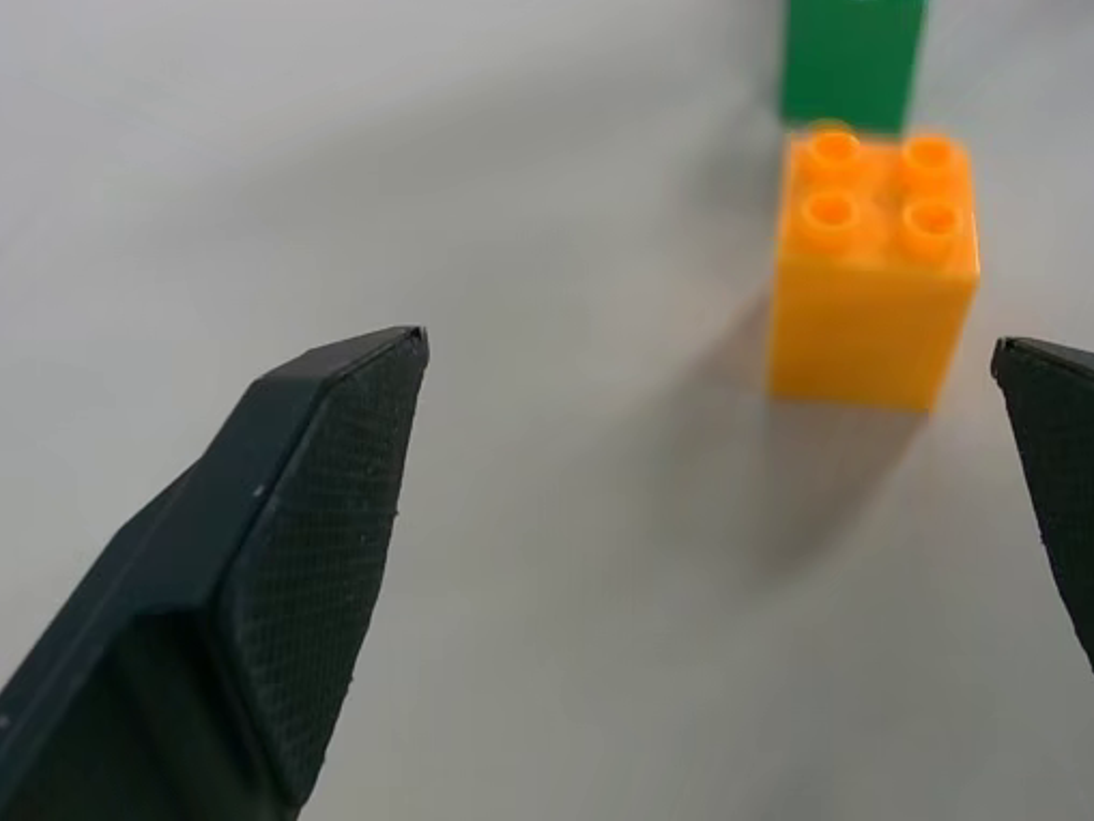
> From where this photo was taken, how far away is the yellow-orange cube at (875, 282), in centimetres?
About 13.7 cm.
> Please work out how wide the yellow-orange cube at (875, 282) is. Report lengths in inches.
Close to 1.2 in.
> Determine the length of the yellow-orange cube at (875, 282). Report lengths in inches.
It measures roughly 1.9 in.
